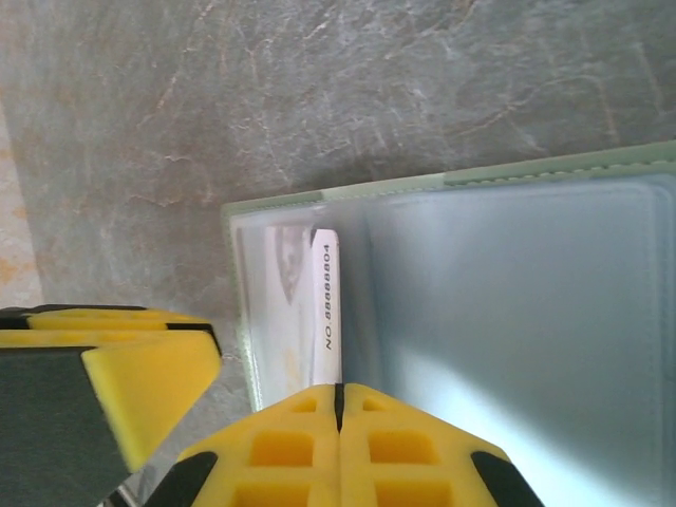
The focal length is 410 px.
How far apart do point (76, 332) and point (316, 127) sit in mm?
97

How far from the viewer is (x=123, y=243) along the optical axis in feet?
0.86

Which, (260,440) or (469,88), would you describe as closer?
(260,440)

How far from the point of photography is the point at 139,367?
11.4 centimetres

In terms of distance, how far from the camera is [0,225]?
485 mm

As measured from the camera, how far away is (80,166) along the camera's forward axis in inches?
11.45

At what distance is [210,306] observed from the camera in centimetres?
19.7

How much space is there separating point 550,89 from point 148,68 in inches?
7.16

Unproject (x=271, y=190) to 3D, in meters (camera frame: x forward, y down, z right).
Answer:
(0.147, -0.021, -0.025)

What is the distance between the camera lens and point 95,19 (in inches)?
8.82

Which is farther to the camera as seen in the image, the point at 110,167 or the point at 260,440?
the point at 110,167

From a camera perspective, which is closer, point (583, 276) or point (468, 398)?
point (583, 276)

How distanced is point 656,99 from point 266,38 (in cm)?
11.0

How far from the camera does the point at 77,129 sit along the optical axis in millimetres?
279

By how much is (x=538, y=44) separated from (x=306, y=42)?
6.8 cm

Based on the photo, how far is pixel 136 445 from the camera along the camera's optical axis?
110 mm

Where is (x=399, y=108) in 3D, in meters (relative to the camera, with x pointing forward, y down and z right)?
(0.105, -0.036, 0.015)
